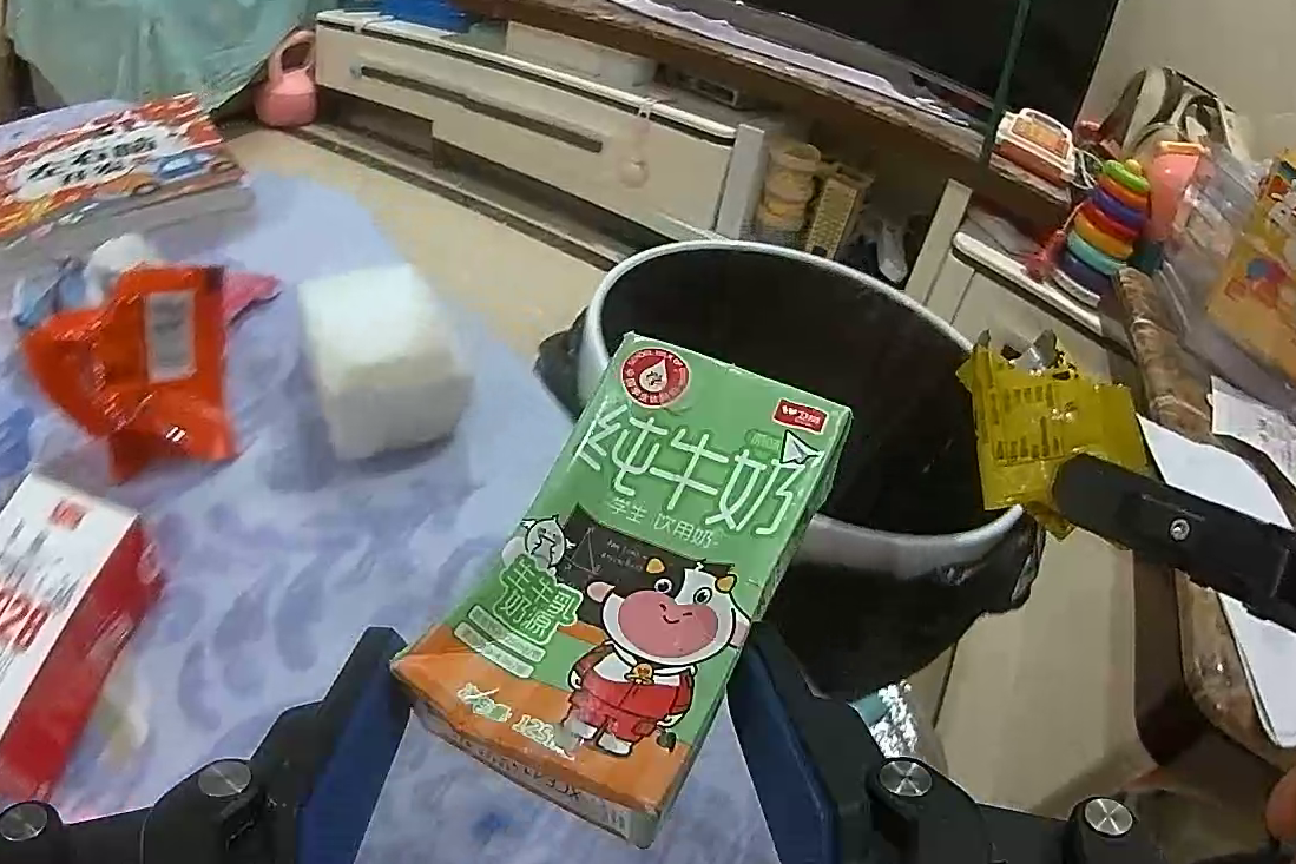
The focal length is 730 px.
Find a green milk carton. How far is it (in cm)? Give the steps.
Position in the image: (635, 576)
Edges: (527, 511), (749, 631)
Size in the image = sqrt((749 - 527)**2 + (631 - 511)**2) = 252 px
True size ~ 4.1 cm
Distance = focal length * true size / size in the image = 730 * 4.1 / 252 = 11.9 cm
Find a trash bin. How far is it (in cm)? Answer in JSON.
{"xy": [906, 553], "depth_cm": 21.2}
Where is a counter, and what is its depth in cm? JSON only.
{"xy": [387, 859], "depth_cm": 15.5}
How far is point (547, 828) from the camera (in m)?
0.167
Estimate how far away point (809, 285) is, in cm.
35.9
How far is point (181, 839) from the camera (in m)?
0.063
